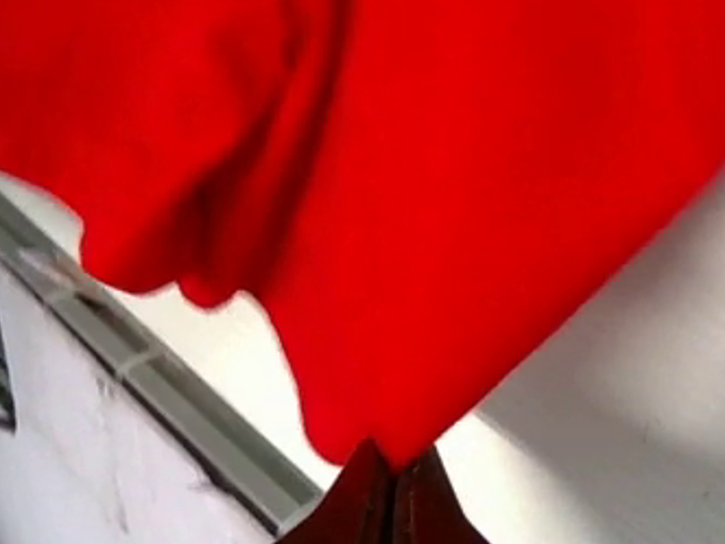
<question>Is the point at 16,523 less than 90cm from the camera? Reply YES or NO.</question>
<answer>YES</answer>
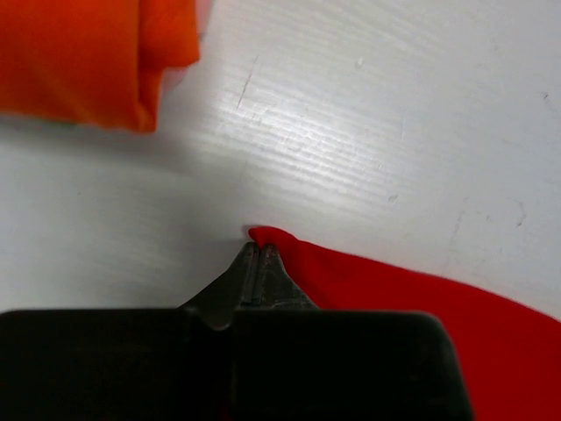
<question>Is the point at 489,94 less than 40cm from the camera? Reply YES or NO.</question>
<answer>YES</answer>
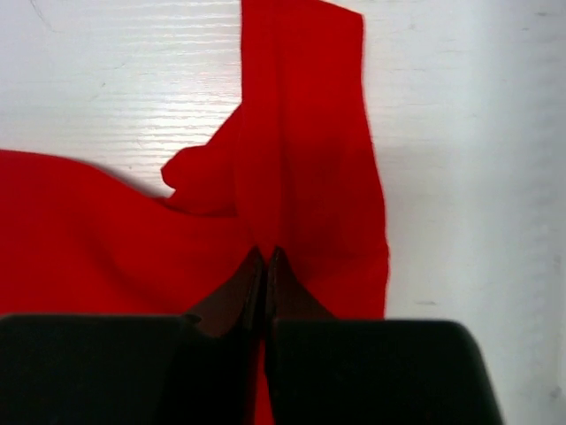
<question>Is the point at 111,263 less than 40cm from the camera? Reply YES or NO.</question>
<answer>YES</answer>
